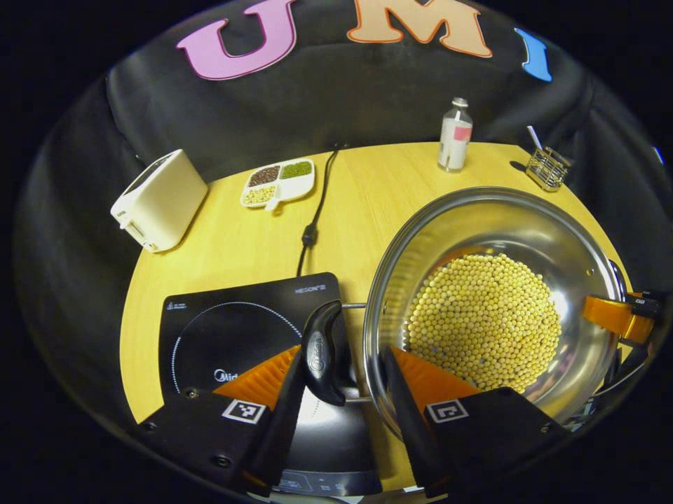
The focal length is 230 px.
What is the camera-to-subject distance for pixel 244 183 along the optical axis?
18.93 inches

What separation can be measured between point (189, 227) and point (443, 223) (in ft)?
1.589

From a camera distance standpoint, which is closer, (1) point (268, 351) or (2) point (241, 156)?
(1) point (268, 351)

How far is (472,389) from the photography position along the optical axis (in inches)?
2.94

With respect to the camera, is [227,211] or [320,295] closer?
[320,295]

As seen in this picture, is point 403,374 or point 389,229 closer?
point 403,374

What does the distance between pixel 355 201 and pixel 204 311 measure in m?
0.295

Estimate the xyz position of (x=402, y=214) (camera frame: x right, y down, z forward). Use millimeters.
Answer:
(101, -66, 331)

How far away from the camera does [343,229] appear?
0.331 meters

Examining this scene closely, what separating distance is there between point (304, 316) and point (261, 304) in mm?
51

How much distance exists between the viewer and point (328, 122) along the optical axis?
446 mm

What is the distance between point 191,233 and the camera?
0.403 meters

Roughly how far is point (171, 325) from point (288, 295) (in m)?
0.180

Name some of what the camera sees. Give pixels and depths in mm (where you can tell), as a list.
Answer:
- black induction cooktop (235, 329): 210 mm
- small bottle (455, 134): 314 mm
- steel pot (494, 217): 172 mm
- white toaster (160, 200): 326 mm
- wooden table (382, 189): 378 mm
- wire basket (547, 168)

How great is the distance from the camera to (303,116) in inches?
17.01

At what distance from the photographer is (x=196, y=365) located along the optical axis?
0.615ft

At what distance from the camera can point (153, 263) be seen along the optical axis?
0.370 meters

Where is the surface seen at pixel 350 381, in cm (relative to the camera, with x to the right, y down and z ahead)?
(1.0, 12.8, 16.4)
